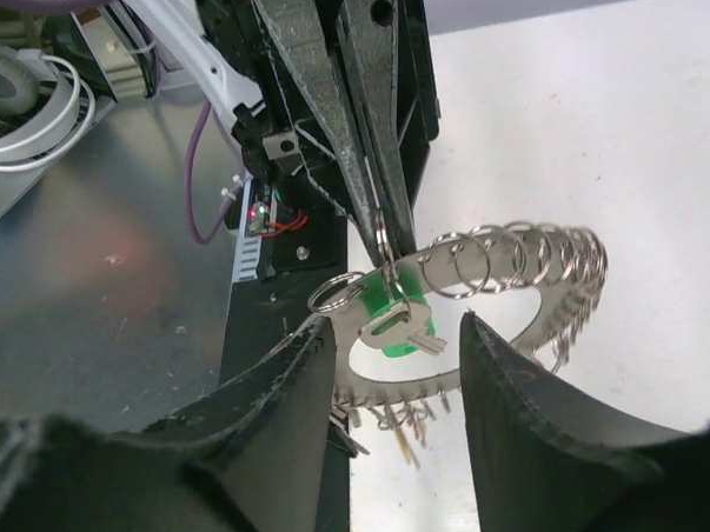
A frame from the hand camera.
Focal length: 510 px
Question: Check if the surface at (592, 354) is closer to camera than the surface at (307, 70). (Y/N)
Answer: N.

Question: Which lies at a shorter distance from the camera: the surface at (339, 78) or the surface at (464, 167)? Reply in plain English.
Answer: It's the surface at (339, 78).

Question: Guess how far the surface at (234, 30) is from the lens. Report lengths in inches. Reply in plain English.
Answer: It's roughly 12.5 inches from the lens.

